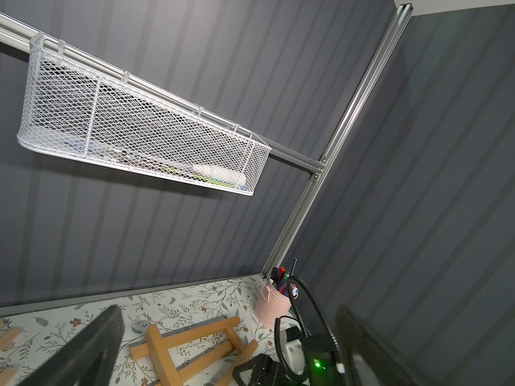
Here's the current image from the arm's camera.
vertical gripper-frame offset to the small wooden easel located at [155, 347]? Use centimetres. Digits only. Use signs: + is down.
+35.1
Range to the small wooden easel located at [155, 347]? Use centimetres. Digits only.
41.8
Is the small wooden easel located at [155, 347] right of the gripper or left of it?
left
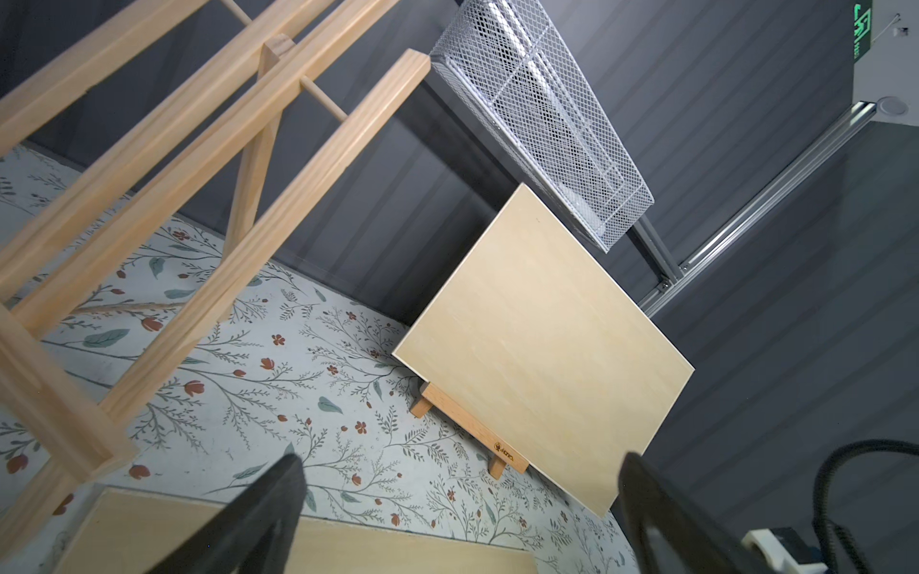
Range to the bare wooden easel located at [78, 427]? Use centimetres. Digits only.
15.5
Is the bare wooden easel located at [78, 427] right of the gripper or left of it?
left
